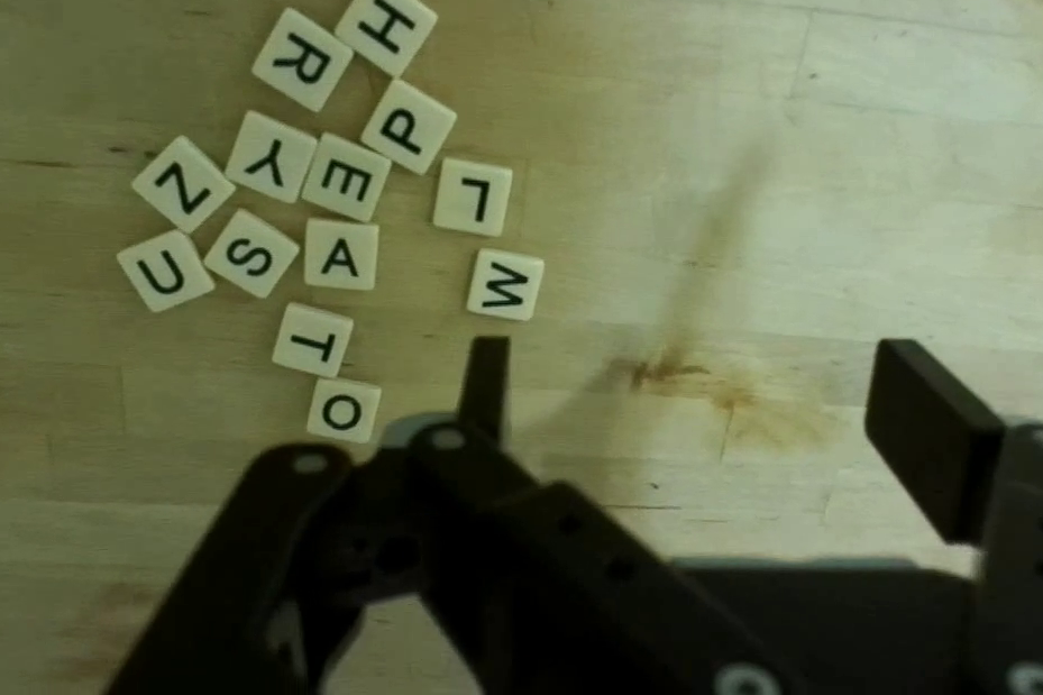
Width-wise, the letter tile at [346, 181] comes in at 2 centimetres.
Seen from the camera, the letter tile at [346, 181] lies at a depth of 21 centimetres.
